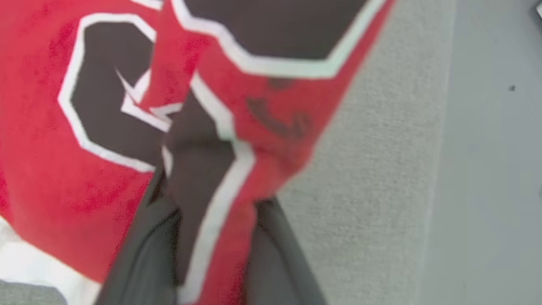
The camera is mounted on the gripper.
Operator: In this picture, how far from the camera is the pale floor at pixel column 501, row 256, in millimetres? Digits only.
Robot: 824
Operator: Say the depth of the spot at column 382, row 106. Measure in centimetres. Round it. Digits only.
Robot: 27
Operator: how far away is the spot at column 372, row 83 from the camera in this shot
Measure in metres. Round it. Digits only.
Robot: 0.27
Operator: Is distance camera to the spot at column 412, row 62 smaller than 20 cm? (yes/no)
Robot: No.
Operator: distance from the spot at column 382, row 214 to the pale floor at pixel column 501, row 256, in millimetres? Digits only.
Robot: 665
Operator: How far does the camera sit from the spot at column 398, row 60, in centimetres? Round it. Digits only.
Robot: 28
